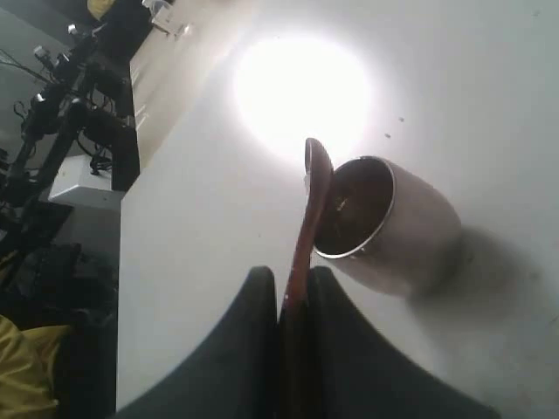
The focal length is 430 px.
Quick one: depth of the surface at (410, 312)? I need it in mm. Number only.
270
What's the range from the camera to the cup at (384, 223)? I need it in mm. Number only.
219
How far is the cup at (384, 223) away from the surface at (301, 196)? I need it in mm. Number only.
209
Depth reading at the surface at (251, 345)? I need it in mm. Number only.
80
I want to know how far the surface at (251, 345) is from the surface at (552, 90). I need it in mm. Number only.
273
